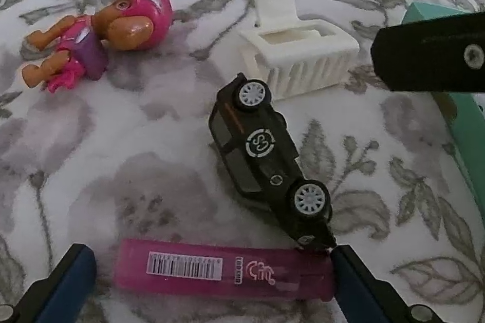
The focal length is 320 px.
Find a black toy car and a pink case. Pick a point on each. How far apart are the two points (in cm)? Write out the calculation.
Black toy car: pixel (257, 149), depth: about 10.6 cm
Pink case: pixel (154, 267), depth: about 10.6 cm
Difference across the image: about 5.5 cm
Depth difference = 10.6 - 10.6 = 0.0 cm
Total distance = sqrt(difference across the image^2 + depth difference^2) = sqrt(5.5^2 + 0.0^2) = 5.5 cm
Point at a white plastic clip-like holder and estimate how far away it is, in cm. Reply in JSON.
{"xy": [297, 56], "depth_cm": 12.6}
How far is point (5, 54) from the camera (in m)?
0.17
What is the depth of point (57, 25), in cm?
14.2
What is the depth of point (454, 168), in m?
0.14
